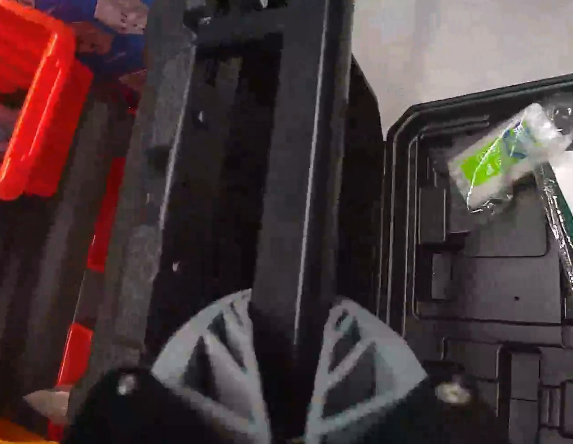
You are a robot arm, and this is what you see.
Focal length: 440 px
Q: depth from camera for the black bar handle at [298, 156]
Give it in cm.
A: 10.9 cm
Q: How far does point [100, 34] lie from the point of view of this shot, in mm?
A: 282 mm
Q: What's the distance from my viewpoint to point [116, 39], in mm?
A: 285 mm
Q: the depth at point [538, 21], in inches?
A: 13.3 in
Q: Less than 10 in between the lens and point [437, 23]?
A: nope
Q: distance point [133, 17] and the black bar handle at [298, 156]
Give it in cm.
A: 21.2 cm
